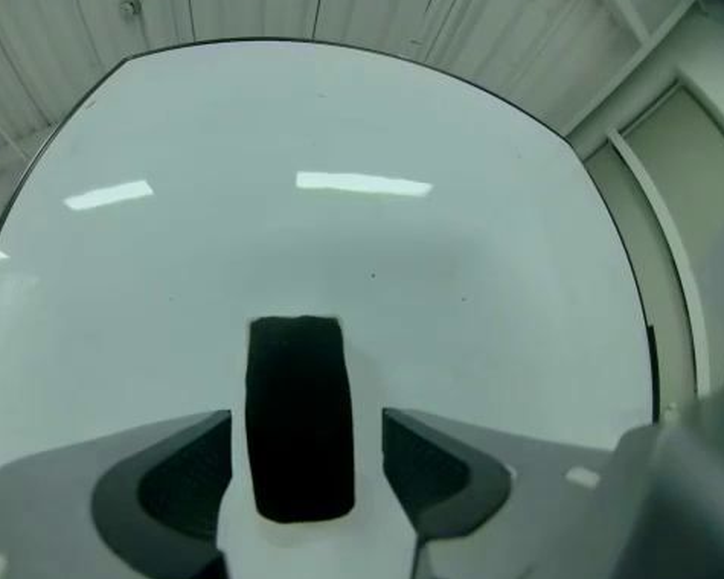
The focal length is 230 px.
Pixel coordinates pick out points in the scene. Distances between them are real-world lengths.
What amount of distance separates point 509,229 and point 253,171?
0.261m

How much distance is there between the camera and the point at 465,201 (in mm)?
227

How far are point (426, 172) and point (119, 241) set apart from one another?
280mm

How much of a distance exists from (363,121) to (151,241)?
24.2cm

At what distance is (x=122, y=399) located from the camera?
0.085 metres

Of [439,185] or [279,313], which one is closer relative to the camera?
[279,313]

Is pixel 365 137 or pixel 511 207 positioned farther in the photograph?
pixel 511 207

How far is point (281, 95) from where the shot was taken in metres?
0.214

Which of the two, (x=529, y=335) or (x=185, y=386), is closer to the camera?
(x=185, y=386)

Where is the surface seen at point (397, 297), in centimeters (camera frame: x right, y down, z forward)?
(2.5, 0.6, 16.6)

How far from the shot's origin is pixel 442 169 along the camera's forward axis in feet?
0.771

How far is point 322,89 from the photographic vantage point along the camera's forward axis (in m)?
0.237

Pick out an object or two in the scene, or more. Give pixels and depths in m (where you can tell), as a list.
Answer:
- eraser (301, 418)
- whiteboard (483, 264): 0.205 m

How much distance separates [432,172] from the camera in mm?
227

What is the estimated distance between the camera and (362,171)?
0.652 ft

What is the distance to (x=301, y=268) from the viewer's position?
0.151 m

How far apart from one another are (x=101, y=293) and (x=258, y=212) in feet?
0.431

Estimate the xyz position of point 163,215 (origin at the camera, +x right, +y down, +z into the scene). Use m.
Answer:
(-0.146, -0.060, 0.131)
